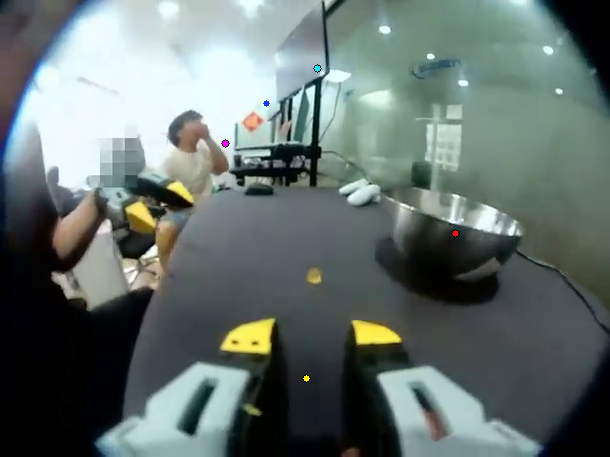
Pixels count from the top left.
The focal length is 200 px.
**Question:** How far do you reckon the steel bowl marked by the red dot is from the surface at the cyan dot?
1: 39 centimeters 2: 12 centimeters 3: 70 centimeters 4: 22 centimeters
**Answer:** 3: 70 centimeters

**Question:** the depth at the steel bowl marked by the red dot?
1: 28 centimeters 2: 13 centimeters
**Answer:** 2: 13 centimeters

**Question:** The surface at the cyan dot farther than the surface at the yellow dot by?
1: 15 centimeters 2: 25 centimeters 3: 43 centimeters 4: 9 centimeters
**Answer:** 3: 43 centimeters

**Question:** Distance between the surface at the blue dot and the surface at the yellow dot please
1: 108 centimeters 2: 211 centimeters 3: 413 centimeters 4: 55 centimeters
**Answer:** 3: 413 centimeters

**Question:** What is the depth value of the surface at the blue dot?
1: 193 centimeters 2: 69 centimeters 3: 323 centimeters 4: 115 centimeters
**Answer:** 3: 323 centimeters

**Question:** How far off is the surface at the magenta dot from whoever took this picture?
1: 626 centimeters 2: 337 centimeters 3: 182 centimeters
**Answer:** 2: 337 centimeters

